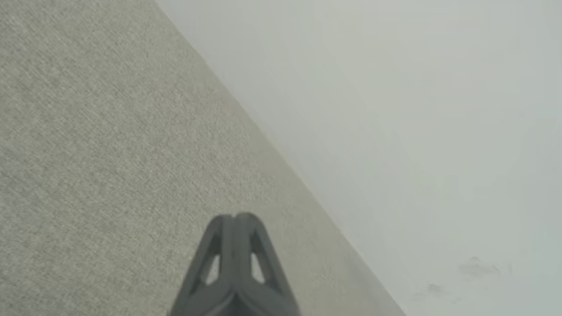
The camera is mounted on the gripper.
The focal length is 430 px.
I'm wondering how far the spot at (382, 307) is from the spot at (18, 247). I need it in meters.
0.425
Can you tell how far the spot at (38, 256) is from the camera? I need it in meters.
0.172
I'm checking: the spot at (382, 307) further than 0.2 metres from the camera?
Yes
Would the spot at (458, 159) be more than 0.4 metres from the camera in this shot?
Yes
